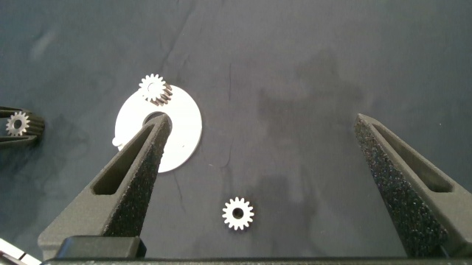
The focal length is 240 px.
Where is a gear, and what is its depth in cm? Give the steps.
Position in the image: (238, 210)
Opposite edges: (236, 230), (239, 200)
Span in pixels = √((239 - 236)² + (230 - 200)²) = 30 px
Physical span ≈ 3.9 cm
Distance from the camera = focal length × physical span / span in pixels = 240 × 3.9 / 30 = 31.2 cm
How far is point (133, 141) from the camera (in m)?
0.10
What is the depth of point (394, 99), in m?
0.34
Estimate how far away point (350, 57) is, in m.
0.36
